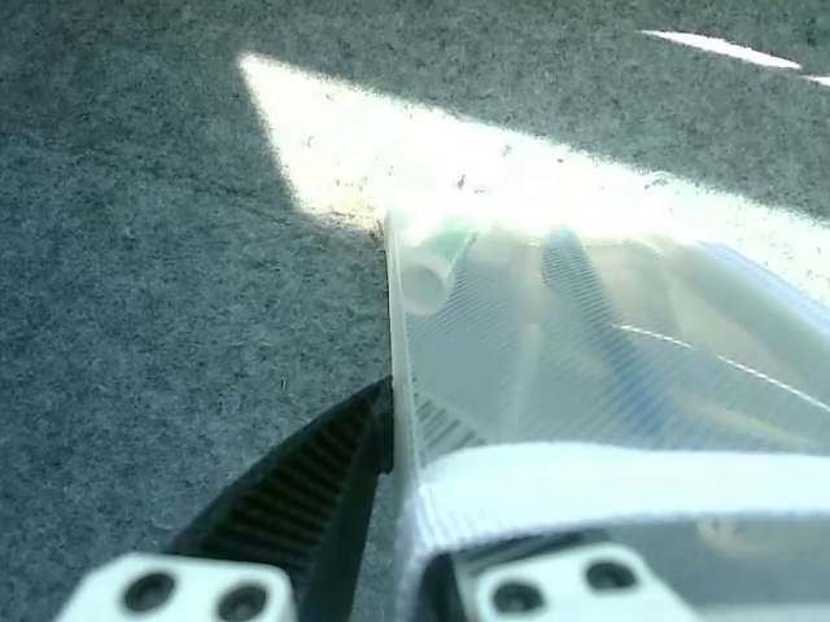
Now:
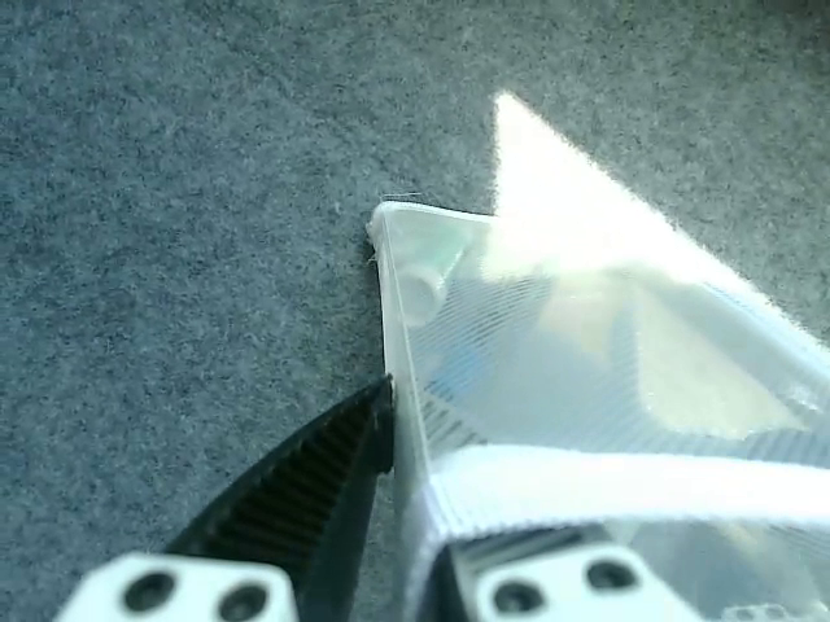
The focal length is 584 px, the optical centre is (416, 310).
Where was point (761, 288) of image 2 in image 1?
[560, 139]
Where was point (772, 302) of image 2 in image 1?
[574, 149]
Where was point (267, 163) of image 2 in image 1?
[45, 218]
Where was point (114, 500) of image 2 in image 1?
[34, 589]
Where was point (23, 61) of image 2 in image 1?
out of view
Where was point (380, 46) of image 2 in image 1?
[108, 59]
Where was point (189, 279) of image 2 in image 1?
[17, 359]
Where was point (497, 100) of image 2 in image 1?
[241, 64]
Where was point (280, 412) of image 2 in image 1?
[152, 446]
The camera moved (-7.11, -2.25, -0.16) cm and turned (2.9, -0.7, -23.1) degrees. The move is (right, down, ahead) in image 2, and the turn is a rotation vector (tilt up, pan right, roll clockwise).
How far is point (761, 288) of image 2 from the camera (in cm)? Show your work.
Match in image 1: (560, 139)
Lens distortion: small
With the camera's turn undone = (560, 139) rotated by (-2.9, 0.7, 23.1) degrees = (615, 240)
Disparity in x = 615 - 761 = -146 px
Pixels from centre = 615 - 416 = 199 px
Depth = (focal length * move right - pixels from centre * move ahead) / disparity = (584 * (-7.11) - 199 * (-0.16)) / (-146) = (-4152.24 - (-31.84)) / (-146) = -4120.4 / (-146) = 28.2 cm
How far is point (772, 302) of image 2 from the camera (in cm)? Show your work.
Match in image 1: (574, 149)
Lens distortion: small
With the camera's turn undone = (574, 149) rotated by (-2.9, 0.7, 23.1) degrees = (624, 255)
Disparity in x = 624 - 772 = -148 px
Pixels from centre = 624 - 416 = 208 px
Depth = (focal length * move right - pixels from centre * move ahead) / disparity = (584 * (-7.11) - 208 * (-0.16)) / (-148) = (-4152.24 - (-33.28)) / (-148) = -4118.96 / (-148) = 27.8 cm
